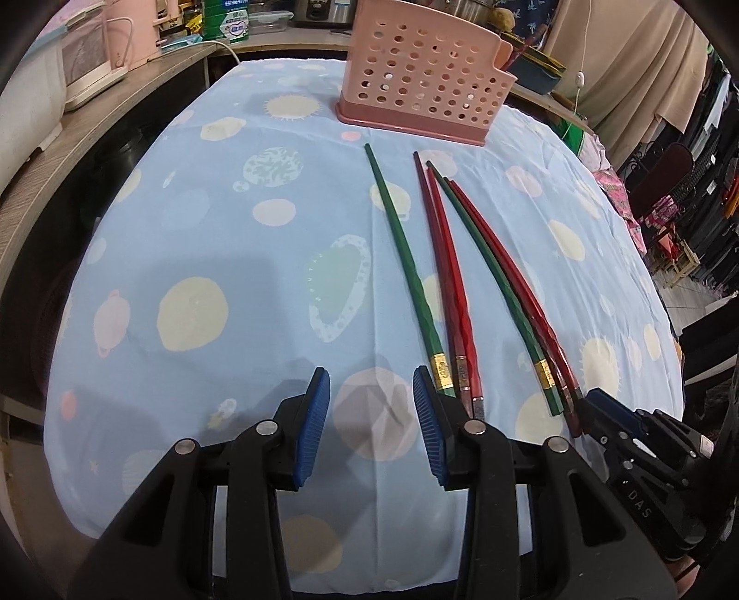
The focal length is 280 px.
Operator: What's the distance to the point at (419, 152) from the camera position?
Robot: ~25.1 centimetres
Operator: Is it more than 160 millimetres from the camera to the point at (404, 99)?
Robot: yes
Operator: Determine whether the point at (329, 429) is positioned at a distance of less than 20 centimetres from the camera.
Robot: yes
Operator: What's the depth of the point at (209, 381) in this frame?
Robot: ~12.5 centimetres
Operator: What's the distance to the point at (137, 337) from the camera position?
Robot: ~12.4 centimetres
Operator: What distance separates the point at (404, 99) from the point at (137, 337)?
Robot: ~30.6 centimetres
